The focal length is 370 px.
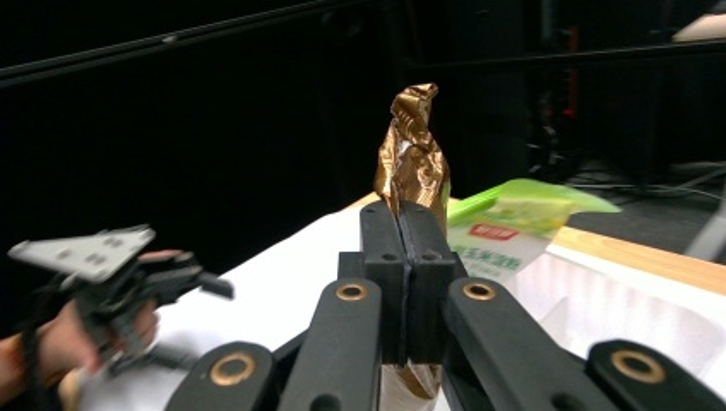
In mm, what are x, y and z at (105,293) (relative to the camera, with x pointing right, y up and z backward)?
(-230, -79, -331)

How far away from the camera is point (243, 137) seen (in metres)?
1.246

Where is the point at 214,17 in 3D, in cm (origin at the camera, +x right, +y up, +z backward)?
(-43.7, 55.6, -109.8)

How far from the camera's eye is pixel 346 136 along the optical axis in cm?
151.4

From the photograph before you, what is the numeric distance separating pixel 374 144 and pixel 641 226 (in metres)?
1.124

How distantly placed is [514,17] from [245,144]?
1.054m

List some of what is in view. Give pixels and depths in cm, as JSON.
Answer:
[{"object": "gold snack bag", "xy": [413, 161], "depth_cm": 12.4}]

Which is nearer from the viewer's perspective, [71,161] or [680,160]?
[71,161]

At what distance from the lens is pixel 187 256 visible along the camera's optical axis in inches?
15.80

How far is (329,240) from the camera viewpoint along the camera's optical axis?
0.575 meters

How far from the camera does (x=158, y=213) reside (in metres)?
1.121

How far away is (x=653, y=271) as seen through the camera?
1.313ft

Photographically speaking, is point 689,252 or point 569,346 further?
point 689,252

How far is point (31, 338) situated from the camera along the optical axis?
350 millimetres

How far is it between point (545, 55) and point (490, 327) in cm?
119.0

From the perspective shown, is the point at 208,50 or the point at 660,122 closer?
the point at 208,50

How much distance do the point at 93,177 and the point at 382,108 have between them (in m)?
1.056

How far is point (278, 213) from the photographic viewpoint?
1400 millimetres
